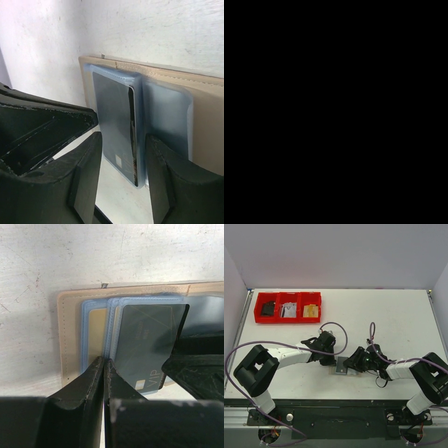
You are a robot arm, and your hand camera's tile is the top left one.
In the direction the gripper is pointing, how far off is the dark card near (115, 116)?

20 mm.

